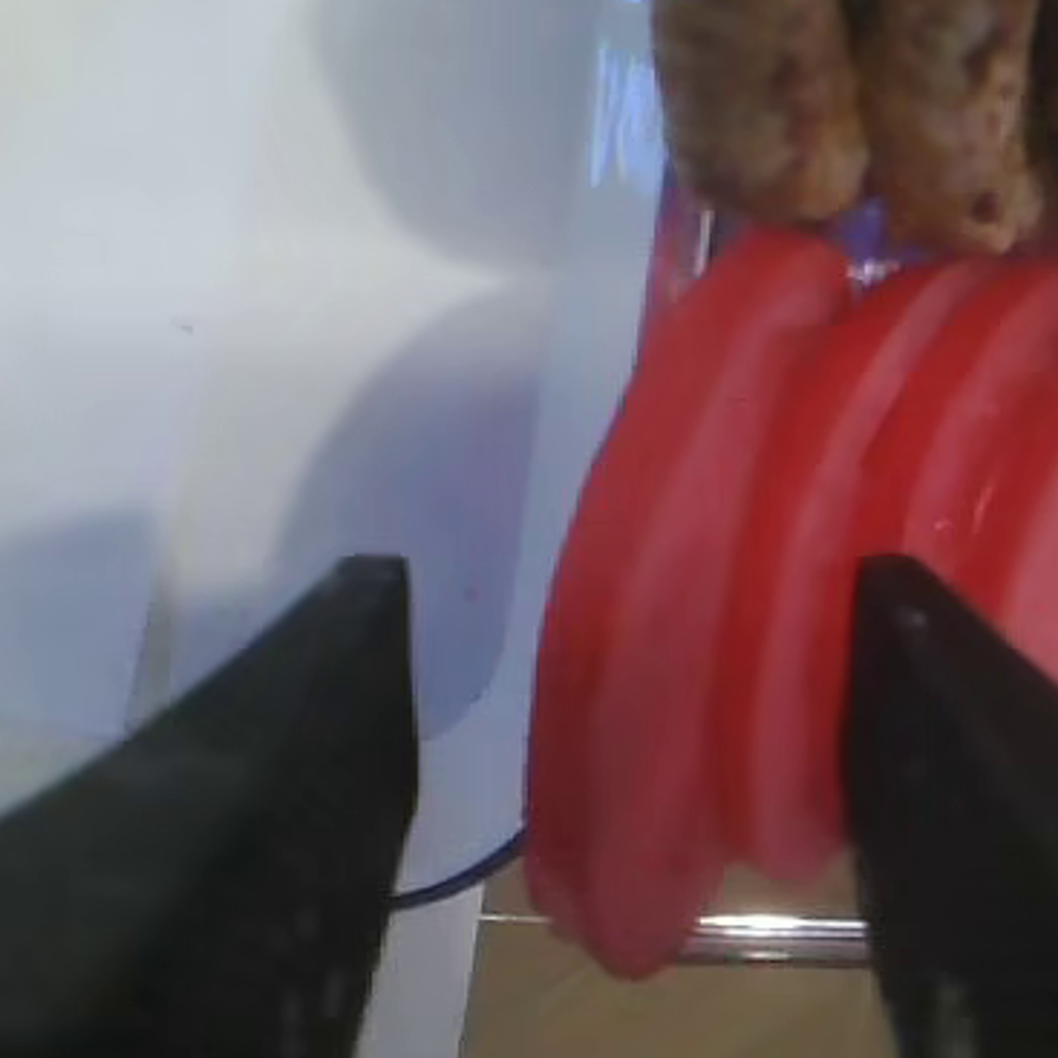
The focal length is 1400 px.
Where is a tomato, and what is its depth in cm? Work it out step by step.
Location: (782, 635)
Opposite edges: (746, 856), (897, 276)
Size in pixels = sqrt((897 - 746)**2 + (856 - 276)**2) = 599 px
Actual size ~ 6.7 cm
Distance from the camera = focal length * actual size / size in pixels = 1400 * 6.7 / 599 = 15.7 cm
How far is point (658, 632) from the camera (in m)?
0.135
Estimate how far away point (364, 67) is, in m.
0.188
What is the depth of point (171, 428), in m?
0.193
